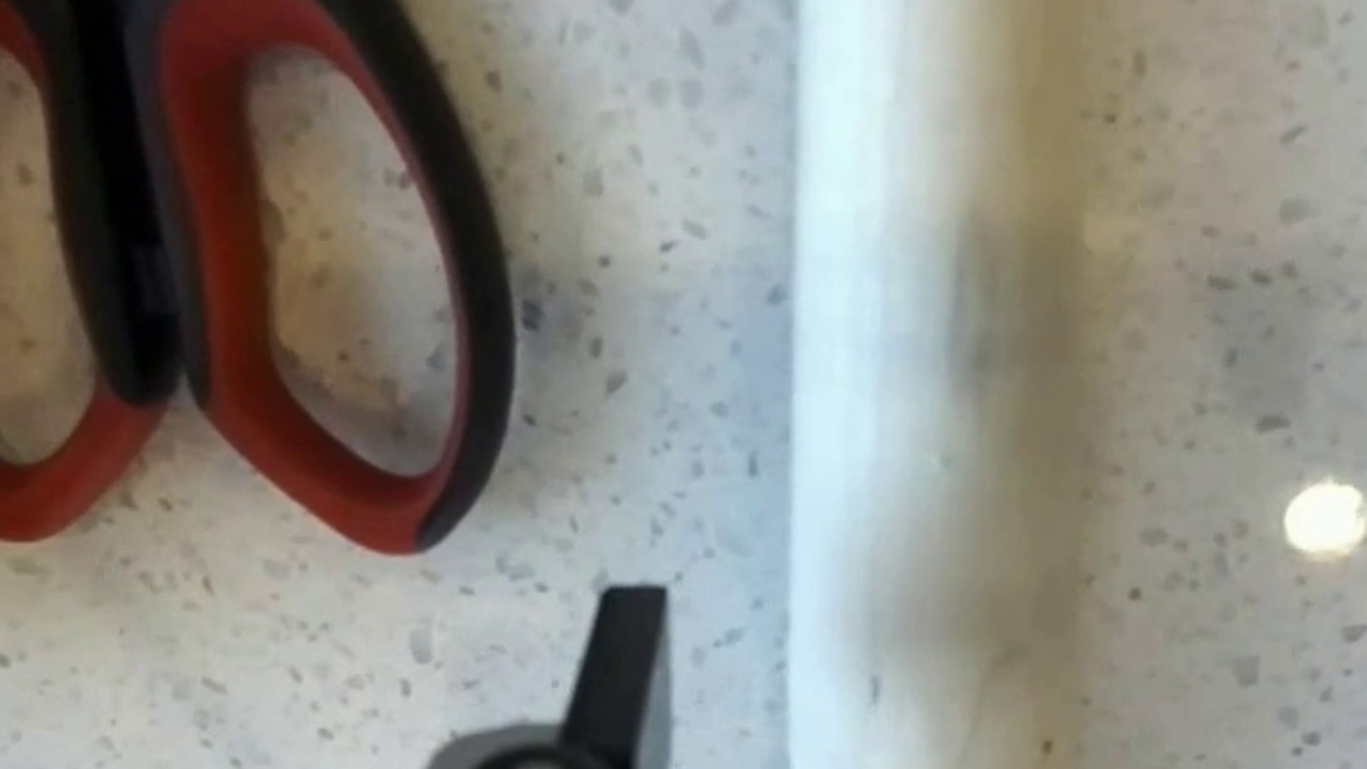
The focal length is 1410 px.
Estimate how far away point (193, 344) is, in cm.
18.7
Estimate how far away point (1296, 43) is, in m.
0.174
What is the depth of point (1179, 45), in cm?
17.5
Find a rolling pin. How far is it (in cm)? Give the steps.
Pixel: (934, 690)
Endpoints: (795, 370), (1077, 372)
Apparent span = √((1077 - 795)² + (372 - 370)²) = 282 px
Physical span ≈ 3.3 cm
Depth = focal length · physical span / apparent span = 1410 · 3.3 / 282 = 16.5 cm
